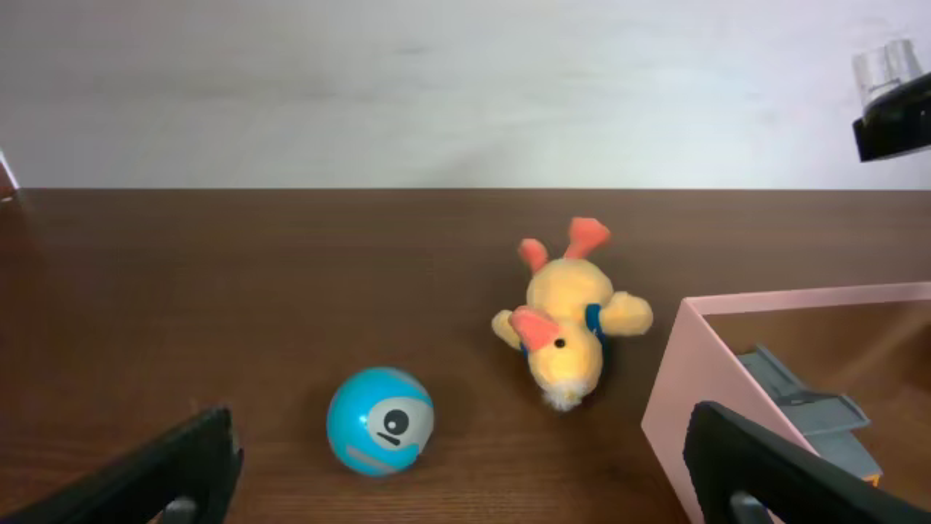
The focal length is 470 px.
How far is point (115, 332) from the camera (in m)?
0.37
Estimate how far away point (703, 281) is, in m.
0.45
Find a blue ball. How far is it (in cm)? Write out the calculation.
Location: (380, 417)
Opposite edges: (380, 368), (380, 475)
Size in pixels = 475 - 368 = 107 px
Real size ≈ 5.5 cm
Depth = focal length * real size / size in pixels = 470 * 5.5 / 107 = 24.2 cm
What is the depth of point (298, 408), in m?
0.31
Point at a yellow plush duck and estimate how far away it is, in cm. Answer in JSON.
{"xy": [576, 312], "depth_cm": 32.8}
